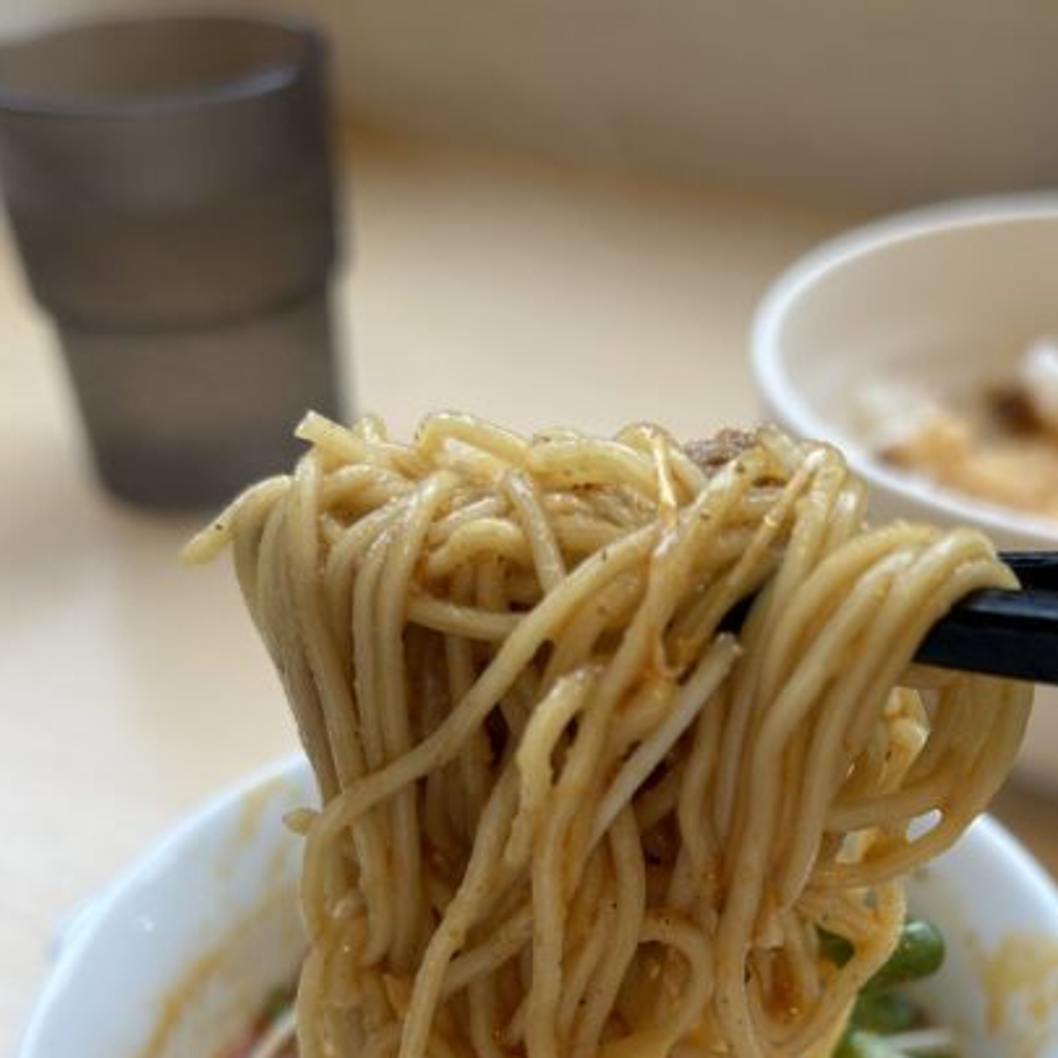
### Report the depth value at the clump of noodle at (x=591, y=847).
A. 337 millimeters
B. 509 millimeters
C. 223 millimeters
C. 223 millimeters

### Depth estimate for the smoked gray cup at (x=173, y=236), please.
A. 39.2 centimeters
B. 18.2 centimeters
A. 39.2 centimeters

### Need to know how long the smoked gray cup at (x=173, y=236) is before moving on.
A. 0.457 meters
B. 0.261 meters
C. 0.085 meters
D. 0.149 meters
C. 0.085 meters

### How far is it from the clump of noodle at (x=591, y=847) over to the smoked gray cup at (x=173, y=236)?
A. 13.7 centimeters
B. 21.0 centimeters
B. 21.0 centimeters

